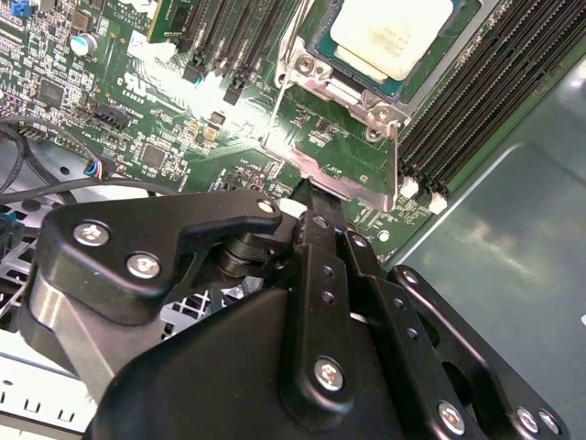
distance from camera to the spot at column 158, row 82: 18 cm
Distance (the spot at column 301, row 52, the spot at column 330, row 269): 12 cm
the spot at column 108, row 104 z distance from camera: 19 cm
